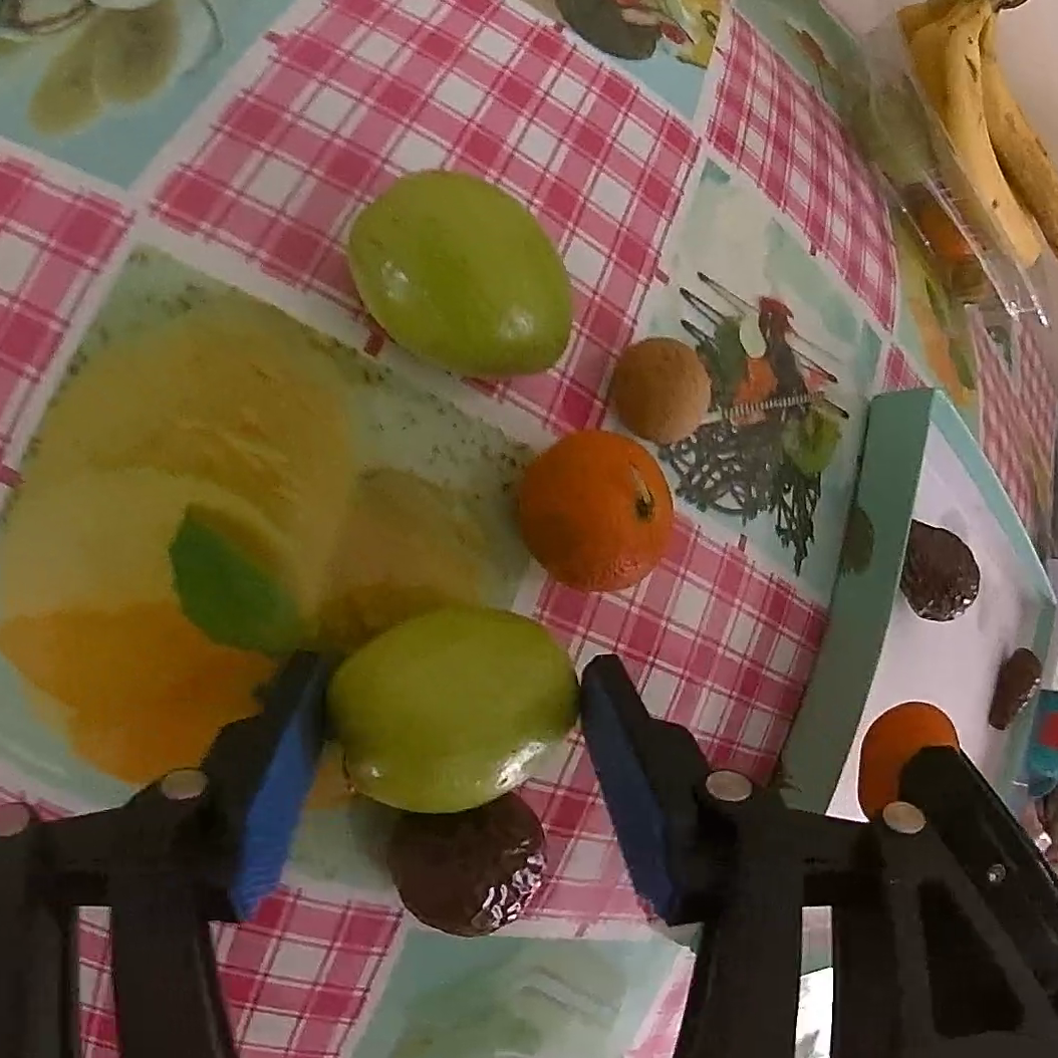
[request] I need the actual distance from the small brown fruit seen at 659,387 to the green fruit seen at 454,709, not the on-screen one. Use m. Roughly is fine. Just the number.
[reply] 0.09
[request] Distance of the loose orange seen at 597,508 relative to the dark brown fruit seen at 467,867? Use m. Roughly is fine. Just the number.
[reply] 0.08
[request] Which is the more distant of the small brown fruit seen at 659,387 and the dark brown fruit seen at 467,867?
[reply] small brown fruit
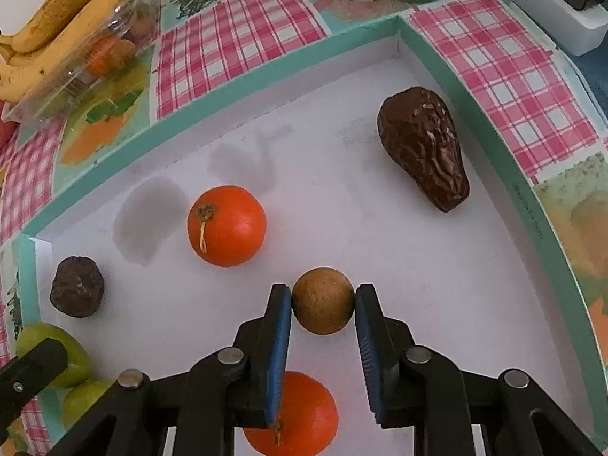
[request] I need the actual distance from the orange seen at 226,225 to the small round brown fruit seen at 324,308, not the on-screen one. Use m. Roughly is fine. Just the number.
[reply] 0.05
